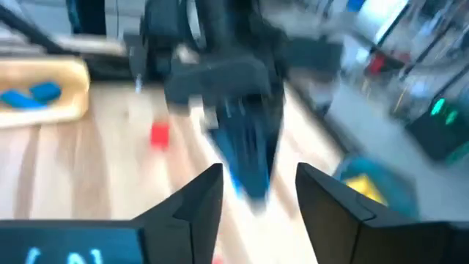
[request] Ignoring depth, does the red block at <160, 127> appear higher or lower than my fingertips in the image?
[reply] Higher.
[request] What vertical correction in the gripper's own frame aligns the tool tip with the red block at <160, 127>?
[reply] Down: 81 millimeters.
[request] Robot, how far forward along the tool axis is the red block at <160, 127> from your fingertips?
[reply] Approx. 303 millimeters.
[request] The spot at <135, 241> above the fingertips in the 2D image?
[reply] No.
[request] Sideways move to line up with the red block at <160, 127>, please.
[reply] Left: 149 millimeters.
